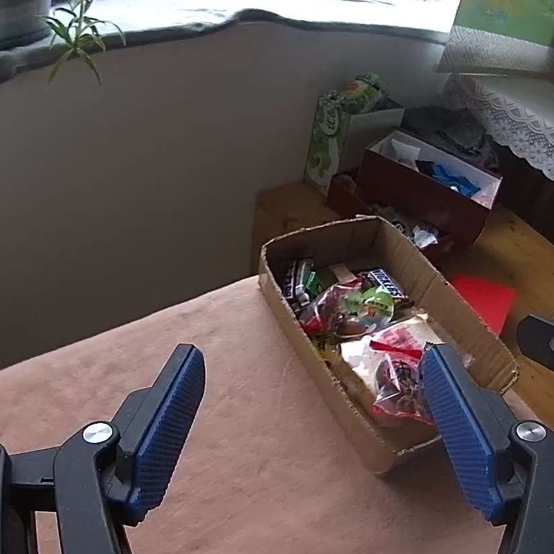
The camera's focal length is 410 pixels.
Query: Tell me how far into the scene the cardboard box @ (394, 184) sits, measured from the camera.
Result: about 89.5 cm
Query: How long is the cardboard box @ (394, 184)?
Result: about 30.0 cm
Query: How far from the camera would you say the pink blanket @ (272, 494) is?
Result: about 29.7 cm
